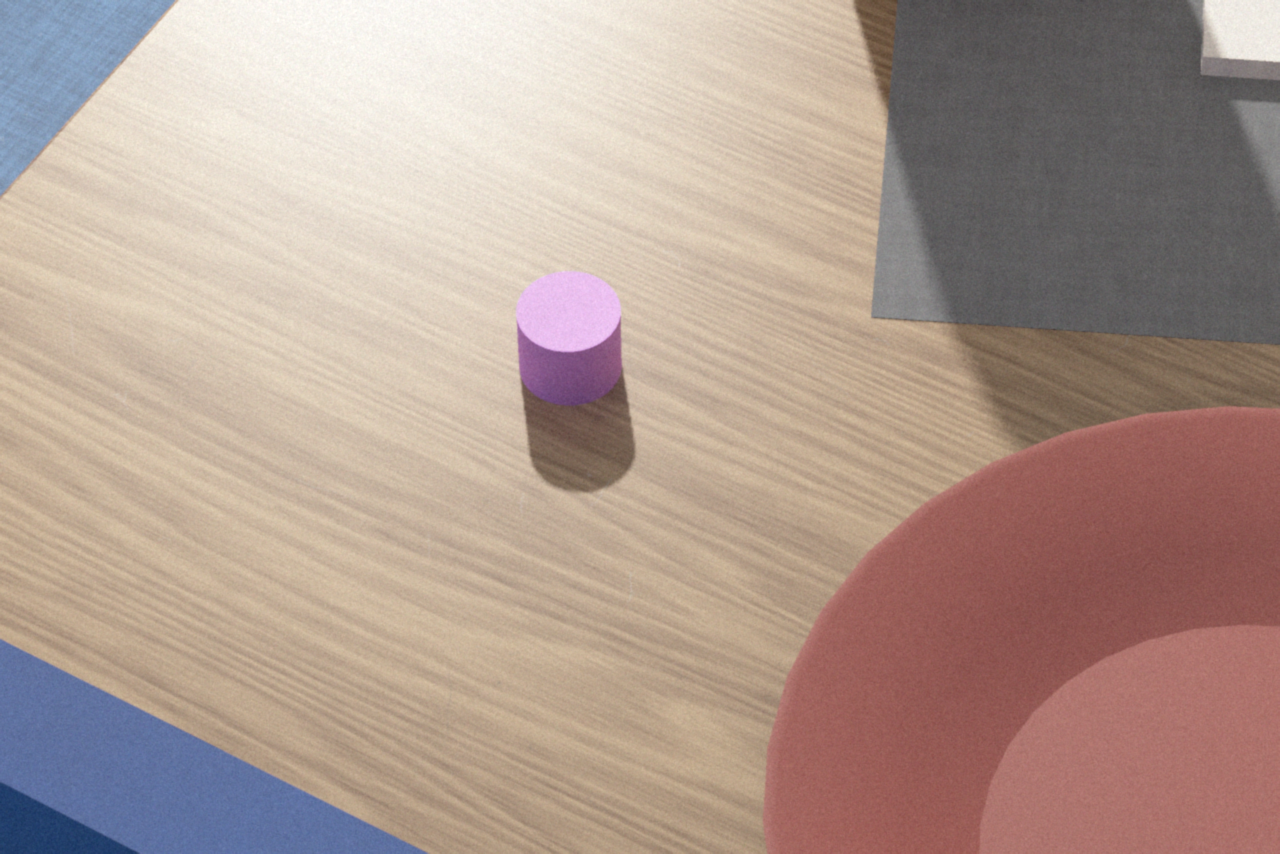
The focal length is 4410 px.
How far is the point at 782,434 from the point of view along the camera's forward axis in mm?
1040

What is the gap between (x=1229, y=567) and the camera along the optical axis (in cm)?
100.4

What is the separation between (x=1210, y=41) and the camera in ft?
3.634

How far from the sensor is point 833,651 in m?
0.974

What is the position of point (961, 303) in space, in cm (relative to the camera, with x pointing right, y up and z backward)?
(7.8, 3.0, -106.4)

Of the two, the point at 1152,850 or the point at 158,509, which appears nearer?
the point at 1152,850

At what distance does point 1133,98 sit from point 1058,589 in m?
0.162

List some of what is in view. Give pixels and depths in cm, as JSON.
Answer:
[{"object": "cylinder", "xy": [569, 338], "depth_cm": 103.3}]

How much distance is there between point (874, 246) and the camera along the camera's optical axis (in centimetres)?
107.6

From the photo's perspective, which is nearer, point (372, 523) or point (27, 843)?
point (27, 843)

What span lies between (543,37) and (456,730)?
213 millimetres

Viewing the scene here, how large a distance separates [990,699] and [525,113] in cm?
21.3

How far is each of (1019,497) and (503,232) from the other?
6.16 inches

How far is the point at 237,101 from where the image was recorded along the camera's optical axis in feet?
3.636

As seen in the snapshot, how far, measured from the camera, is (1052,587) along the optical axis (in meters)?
0.998

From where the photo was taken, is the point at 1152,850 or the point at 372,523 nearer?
the point at 1152,850

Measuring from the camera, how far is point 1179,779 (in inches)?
38.35

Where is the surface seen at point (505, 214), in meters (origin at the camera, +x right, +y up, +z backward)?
(-0.033, 0.052, -1.084)
